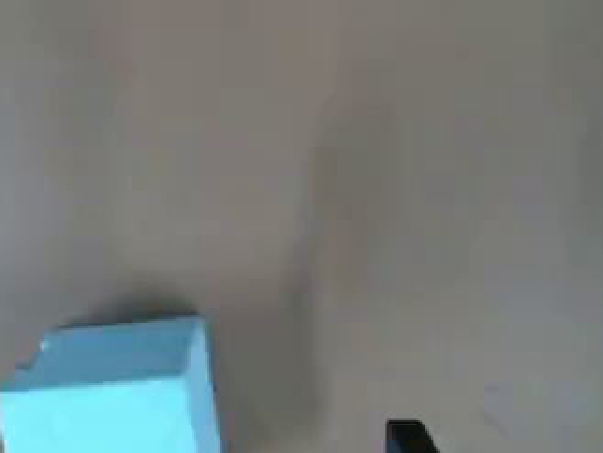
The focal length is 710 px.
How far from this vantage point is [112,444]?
0.689 ft

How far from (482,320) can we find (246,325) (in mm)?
87

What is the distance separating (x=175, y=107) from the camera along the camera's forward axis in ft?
0.826

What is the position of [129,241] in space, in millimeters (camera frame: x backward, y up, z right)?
(-259, -5, -64)

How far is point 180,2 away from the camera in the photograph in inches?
9.68

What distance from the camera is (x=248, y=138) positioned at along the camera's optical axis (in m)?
0.256

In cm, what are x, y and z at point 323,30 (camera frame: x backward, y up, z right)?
(-25.1, 7.0, 0.8)

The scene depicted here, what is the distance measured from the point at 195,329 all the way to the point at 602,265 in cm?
15.0

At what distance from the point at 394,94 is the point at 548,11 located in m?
0.061

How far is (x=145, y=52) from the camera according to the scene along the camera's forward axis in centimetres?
24.8

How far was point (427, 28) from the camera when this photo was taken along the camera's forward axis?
0.833ft

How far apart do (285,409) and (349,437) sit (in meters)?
0.026

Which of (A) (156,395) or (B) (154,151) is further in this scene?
(B) (154,151)

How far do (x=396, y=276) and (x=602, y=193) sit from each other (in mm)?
79

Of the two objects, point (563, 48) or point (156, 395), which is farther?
point (563, 48)

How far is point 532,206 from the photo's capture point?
0.267m

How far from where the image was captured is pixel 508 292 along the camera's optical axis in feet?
0.893

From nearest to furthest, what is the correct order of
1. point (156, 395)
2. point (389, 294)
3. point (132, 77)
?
1. point (156, 395)
2. point (132, 77)
3. point (389, 294)

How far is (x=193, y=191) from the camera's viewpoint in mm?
257

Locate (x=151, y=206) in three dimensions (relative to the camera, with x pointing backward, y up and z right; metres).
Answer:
(-0.257, 0.007, -0.055)

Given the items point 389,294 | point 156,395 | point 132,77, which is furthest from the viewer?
point 389,294

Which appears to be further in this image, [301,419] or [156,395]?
[301,419]

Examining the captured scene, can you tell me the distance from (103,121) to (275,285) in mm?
87
